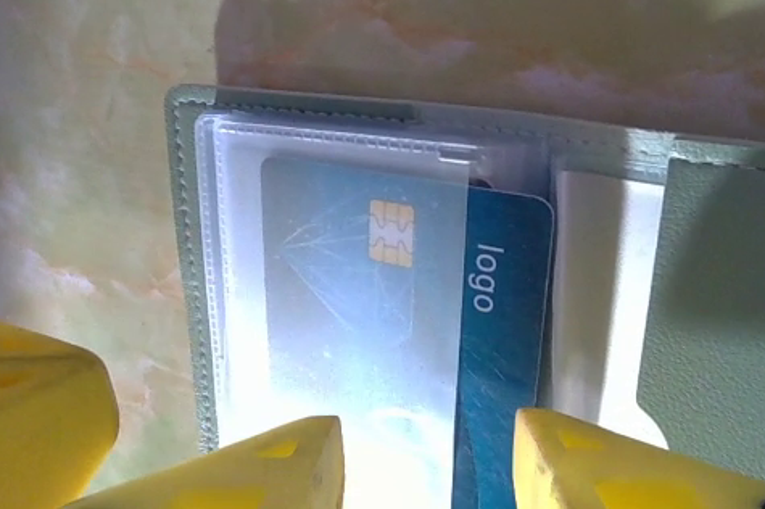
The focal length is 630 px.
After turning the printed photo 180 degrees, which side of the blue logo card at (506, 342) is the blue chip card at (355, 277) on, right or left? Right
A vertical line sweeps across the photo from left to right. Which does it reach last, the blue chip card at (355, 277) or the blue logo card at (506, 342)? The blue logo card
